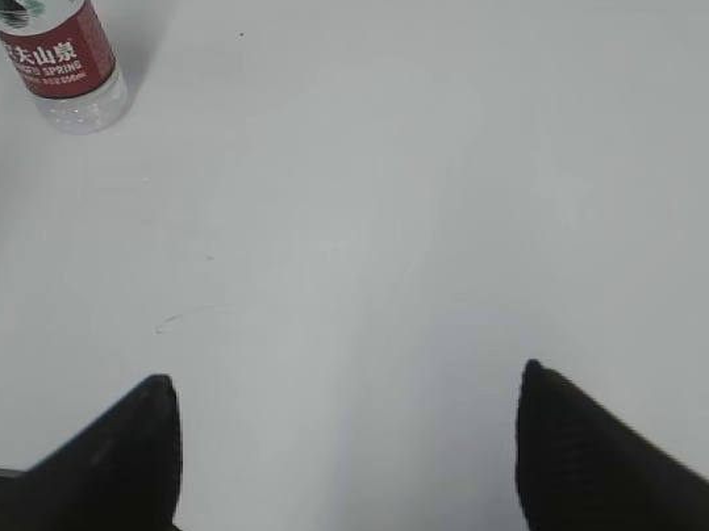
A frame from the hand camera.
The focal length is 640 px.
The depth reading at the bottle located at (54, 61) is 40.6 centimeters.
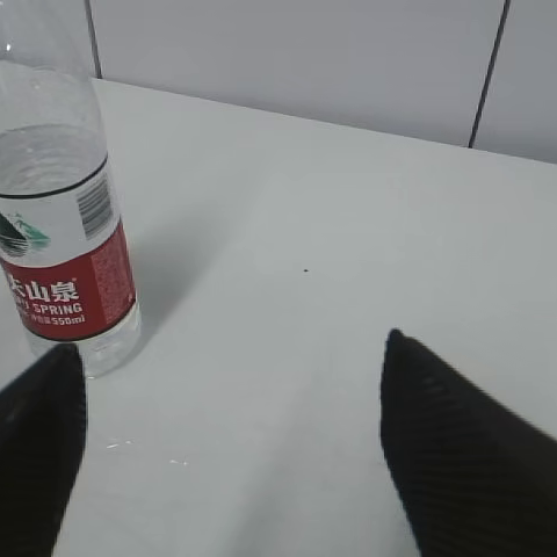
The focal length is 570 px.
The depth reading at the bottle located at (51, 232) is 24.9 centimeters.
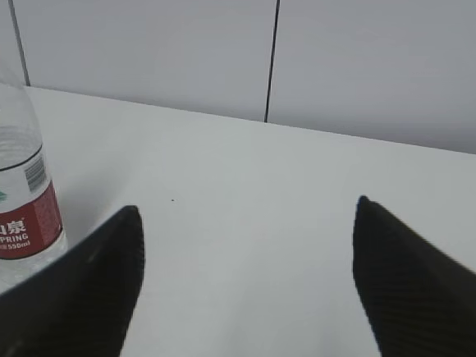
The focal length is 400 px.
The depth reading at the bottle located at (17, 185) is 30.1 centimeters.
